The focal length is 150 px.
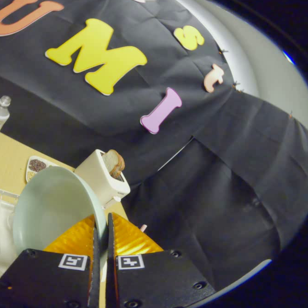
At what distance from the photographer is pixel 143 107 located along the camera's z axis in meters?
0.715

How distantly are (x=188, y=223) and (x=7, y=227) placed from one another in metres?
0.896

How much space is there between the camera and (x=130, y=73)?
56.7cm

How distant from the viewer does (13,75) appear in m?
0.270

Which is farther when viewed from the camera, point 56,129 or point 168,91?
point 168,91

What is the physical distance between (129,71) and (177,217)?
95.9 centimetres

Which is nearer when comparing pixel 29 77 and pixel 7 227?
pixel 7 227

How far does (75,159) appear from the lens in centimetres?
67.3

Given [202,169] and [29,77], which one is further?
[202,169]

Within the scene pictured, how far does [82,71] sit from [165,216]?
1020 mm

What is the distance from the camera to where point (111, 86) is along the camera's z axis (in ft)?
1.842

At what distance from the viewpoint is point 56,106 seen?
47.0 centimetres

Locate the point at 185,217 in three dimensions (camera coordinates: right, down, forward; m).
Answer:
(0.227, 0.441, 0.842)

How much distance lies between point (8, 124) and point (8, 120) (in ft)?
0.079

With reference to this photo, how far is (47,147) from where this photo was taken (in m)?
0.546

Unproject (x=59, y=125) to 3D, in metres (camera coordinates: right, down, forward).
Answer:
(-0.390, -0.146, 0.526)

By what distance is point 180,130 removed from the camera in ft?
3.127
